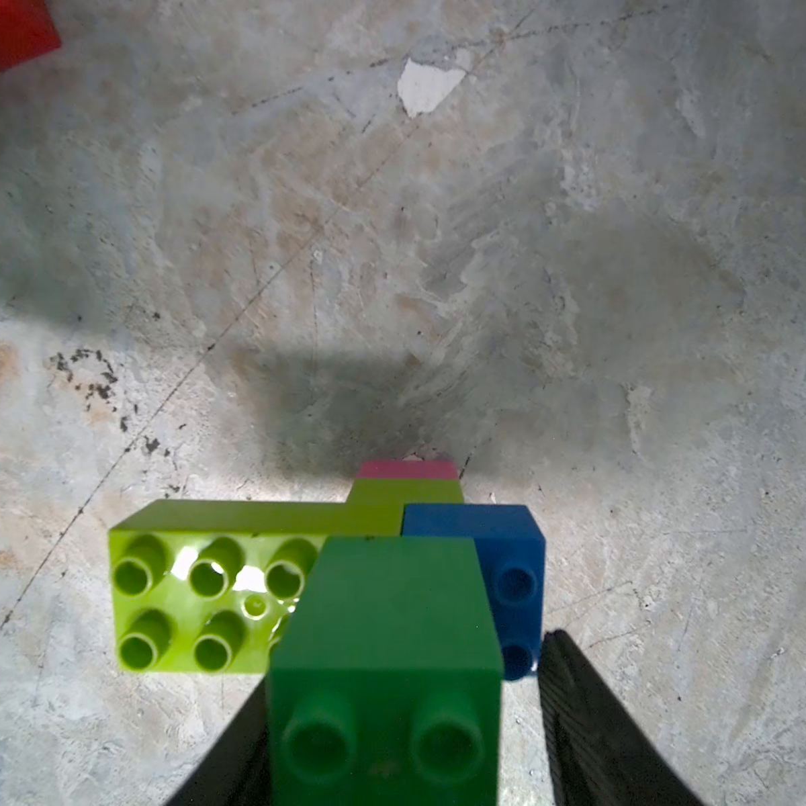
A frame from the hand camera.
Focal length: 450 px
Q1. Would a person facing the camera see the dark green brick at [385, 662] to the right of the lime brick at [213, 592]?
A1. no

Q2. Slicing the image top to bottom at a point between the dark green brick at [385, 662] and the lime brick at [213, 592], would the dark green brick at [385, 662] be in the left or right half?
A2. right

Q3. Suppose we store range-from-camera for the dark green brick at [385, 662] and the lime brick at [213, 592]. Which gets the maximum of the two ranges, the dark green brick at [385, 662] or the lime brick at [213, 592]?
A3. the lime brick

